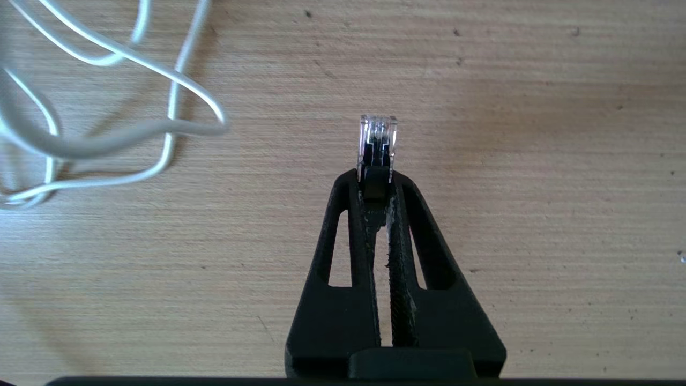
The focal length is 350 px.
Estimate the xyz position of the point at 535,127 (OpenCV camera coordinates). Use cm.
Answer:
(9.1, -3.4, 16.4)

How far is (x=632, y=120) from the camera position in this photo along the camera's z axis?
167 mm

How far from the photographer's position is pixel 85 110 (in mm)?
148

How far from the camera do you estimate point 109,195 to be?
16.2 cm

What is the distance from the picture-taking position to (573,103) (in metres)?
0.162

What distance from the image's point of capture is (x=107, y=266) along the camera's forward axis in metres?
0.181

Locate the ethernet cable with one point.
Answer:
(377, 141)

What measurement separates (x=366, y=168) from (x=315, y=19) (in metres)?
0.065

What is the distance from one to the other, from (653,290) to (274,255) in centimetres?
22.7

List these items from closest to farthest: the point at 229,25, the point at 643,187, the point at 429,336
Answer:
the point at 429,336, the point at 229,25, the point at 643,187

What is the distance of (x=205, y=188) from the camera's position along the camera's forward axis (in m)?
0.162

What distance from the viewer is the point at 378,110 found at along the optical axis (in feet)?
0.505

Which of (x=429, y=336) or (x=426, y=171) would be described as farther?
(x=426, y=171)

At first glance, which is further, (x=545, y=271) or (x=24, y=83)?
(x=545, y=271)

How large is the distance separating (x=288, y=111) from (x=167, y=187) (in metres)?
0.067

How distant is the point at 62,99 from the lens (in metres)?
0.146

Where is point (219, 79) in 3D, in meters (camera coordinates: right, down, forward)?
(-0.051, -0.049, 0.143)

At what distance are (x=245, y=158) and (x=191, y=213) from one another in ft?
0.129
